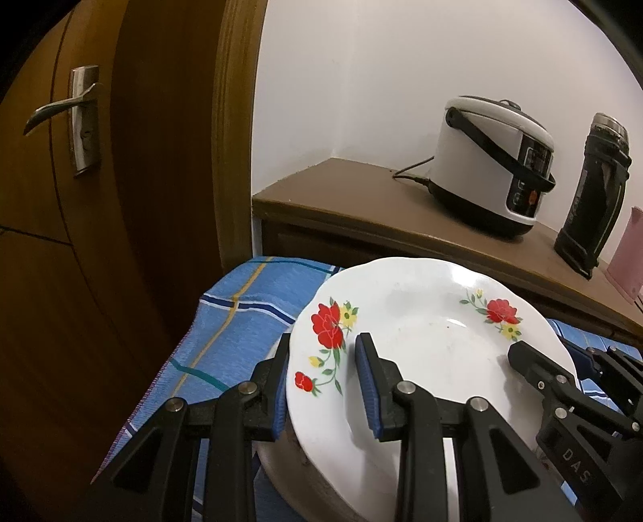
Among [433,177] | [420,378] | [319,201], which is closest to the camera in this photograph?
[420,378]

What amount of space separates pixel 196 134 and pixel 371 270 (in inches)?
8.03

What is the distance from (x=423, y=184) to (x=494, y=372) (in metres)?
0.436

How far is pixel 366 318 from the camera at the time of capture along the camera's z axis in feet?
0.464

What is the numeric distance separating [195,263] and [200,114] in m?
0.179

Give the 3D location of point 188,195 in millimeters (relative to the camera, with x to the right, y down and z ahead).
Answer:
(-145, -87, 226)

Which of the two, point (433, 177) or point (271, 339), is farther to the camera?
point (433, 177)

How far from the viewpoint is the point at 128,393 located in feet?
1.085

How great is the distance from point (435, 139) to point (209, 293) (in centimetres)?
61.4

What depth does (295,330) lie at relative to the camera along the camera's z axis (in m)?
0.108

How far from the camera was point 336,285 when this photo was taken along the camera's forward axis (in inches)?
5.47

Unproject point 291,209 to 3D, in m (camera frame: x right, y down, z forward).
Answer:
(-0.040, -0.083, 0.295)

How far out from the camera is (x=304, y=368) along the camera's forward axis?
0.315ft

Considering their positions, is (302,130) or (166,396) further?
(302,130)

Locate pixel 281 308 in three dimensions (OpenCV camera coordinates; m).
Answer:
(-0.036, 0.028, 0.203)

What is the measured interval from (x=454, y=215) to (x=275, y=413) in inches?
15.19

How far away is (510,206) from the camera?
26.7cm

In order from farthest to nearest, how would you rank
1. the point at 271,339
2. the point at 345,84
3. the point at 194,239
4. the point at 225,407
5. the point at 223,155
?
the point at 345,84 → the point at 194,239 → the point at 223,155 → the point at 271,339 → the point at 225,407

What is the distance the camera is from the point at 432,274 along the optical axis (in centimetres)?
16.3

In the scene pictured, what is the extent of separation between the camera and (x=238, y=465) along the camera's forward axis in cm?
4.5

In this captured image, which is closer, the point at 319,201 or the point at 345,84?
the point at 319,201

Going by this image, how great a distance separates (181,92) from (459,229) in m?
0.381

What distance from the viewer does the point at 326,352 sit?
111mm
